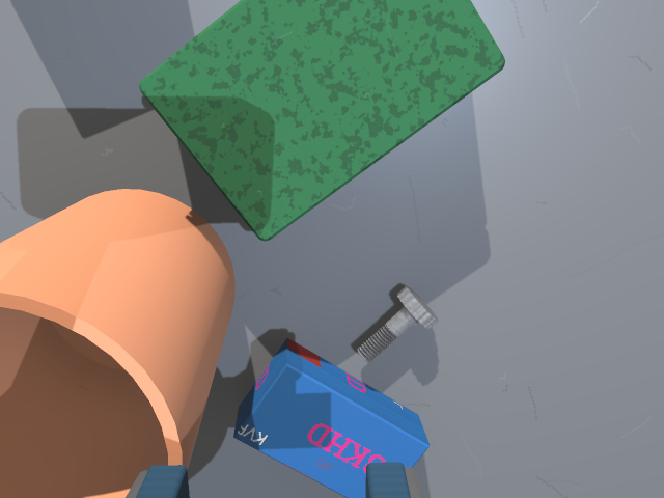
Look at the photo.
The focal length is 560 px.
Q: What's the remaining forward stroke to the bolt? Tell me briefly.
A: 109 millimetres forward.
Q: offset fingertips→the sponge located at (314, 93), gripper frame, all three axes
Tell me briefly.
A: That's 7 millimetres to the right, 78 millimetres up and 82 millimetres forward.
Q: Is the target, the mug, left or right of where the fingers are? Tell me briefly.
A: Looks like left.
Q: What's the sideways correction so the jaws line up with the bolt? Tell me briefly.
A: Roughly 40 millimetres to the right for the bolt.
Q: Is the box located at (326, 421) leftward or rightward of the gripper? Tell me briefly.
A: Looks like right.
